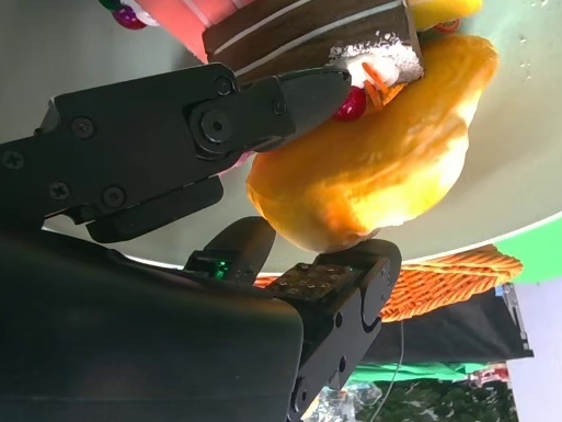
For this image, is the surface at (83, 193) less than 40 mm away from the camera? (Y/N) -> N
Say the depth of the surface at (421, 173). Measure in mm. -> Around 135 mm
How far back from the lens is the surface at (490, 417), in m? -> Around 3.521 m
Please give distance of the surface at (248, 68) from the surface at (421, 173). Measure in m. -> Around 0.064 m
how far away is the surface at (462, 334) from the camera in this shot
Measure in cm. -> Around 98.6 cm
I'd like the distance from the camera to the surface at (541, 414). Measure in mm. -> Around 2088 mm
